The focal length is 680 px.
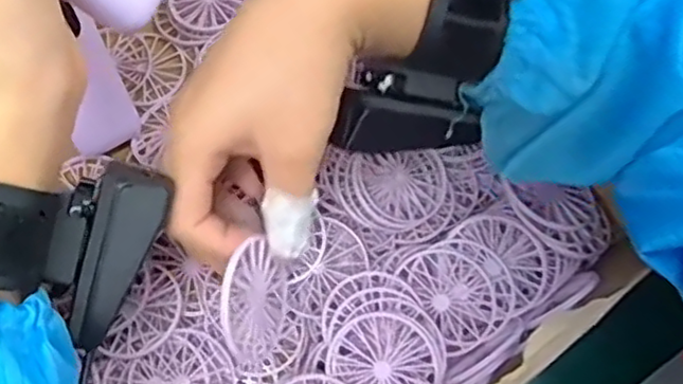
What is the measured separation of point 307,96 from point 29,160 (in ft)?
0.344

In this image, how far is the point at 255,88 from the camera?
259 mm

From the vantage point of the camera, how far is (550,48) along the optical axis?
0.277 metres

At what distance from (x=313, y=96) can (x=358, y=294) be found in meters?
0.124

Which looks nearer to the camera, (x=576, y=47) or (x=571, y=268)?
(x=576, y=47)

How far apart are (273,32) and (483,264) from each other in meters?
0.174

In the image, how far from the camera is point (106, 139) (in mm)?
376

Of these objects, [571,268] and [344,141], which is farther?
[571,268]

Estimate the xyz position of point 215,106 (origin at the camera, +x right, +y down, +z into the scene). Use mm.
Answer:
(-50, -34, 260)

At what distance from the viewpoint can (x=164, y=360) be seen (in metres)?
0.335

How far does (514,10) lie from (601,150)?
0.065 m

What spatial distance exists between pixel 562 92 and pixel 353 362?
0.153 meters

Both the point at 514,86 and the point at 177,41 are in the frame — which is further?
the point at 177,41

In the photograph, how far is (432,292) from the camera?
357mm

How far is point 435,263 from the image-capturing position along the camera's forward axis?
0.361m

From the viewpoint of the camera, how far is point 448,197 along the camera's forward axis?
393 millimetres

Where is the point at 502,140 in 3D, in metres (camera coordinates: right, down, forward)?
(0.065, -0.023, 0.306)

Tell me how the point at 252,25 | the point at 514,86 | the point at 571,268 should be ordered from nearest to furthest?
the point at 252,25 < the point at 514,86 < the point at 571,268

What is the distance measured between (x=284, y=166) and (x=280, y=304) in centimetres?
11.1

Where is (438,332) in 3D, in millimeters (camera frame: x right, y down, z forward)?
(43, 66, 347)

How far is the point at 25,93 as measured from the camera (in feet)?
0.686

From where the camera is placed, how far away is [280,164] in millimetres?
266

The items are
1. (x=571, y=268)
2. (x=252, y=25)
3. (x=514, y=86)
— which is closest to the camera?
(x=252, y=25)
